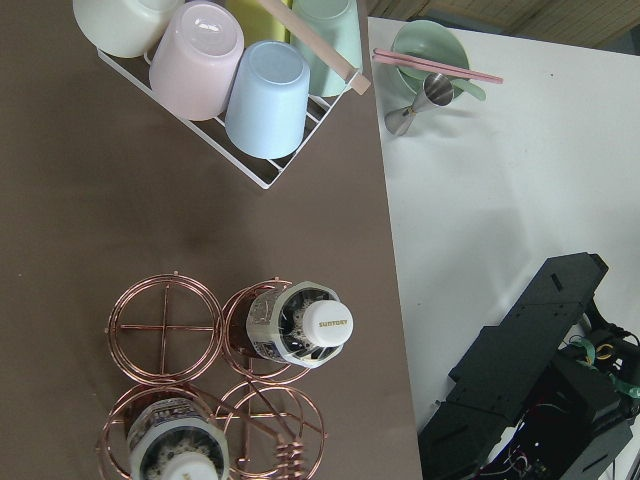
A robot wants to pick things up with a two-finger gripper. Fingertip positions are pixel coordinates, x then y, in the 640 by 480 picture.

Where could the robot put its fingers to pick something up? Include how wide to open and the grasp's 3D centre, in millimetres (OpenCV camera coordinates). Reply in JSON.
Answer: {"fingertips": [[412, 78], [442, 117]], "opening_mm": 66, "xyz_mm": [146, -197, 634]}

